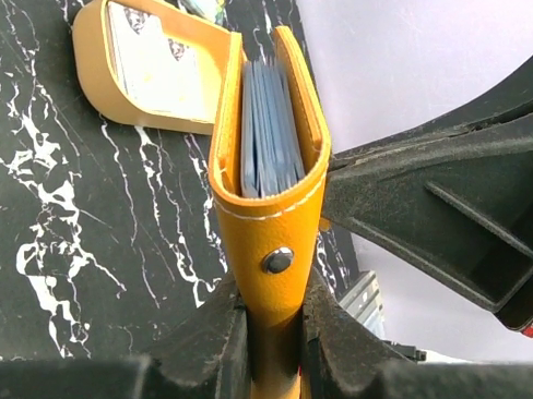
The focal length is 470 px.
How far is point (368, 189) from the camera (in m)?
0.137
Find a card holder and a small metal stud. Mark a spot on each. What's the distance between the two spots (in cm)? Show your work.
Card holder: pixel (268, 225), depth ~ 8.5 cm
Small metal stud: pixel (277, 261), depth ~ 9.2 cm
Gap in the image plane ~ 0.7 cm
Depth gap = 9.2 - 8.5 = 0.7 cm
Total distance = sqrt(gap in the image plane**2 + depth gap**2) = sqrt(0.7**2 + 0.7**2) = 1.0 cm
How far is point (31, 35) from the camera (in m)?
0.335
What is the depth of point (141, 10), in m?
0.398
